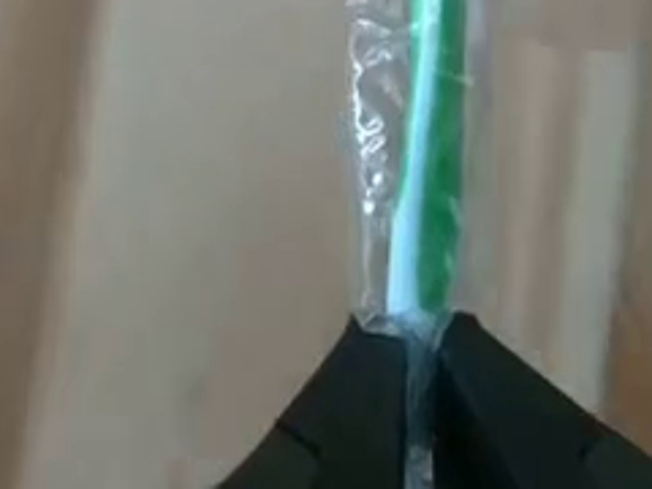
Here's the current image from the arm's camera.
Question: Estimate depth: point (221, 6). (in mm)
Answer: 141

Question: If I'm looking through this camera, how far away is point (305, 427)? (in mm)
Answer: 75

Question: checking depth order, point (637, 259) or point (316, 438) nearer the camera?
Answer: point (316, 438)

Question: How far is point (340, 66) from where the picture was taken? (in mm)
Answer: 141

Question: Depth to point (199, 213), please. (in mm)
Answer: 140

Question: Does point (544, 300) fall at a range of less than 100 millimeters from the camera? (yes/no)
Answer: no

